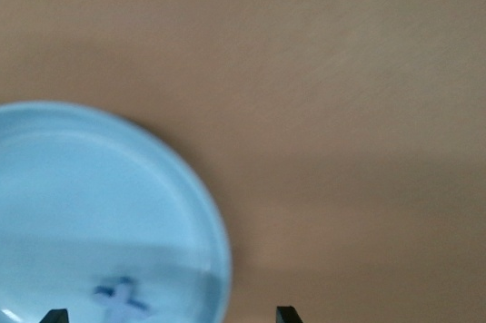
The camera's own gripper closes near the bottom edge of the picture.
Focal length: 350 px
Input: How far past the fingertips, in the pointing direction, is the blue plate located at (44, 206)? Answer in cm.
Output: 5.0 centimeters
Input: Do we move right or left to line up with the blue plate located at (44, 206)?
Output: left
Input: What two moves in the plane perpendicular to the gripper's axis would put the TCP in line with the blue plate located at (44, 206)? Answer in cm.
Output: left by 7.9 centimeters; up by 4.1 centimeters
